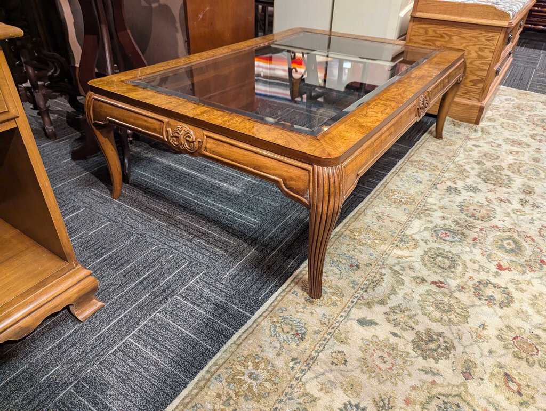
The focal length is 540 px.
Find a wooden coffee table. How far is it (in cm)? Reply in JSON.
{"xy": [282, 113], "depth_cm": 182.6}
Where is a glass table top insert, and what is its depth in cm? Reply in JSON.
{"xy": [293, 80], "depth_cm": 221.7}
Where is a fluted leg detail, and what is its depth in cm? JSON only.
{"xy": [322, 219], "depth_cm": 161.8}
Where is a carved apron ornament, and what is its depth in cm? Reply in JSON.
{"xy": [183, 138], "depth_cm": 178.8}
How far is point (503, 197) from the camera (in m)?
2.435
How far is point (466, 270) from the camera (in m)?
1.993
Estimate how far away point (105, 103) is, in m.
1.968
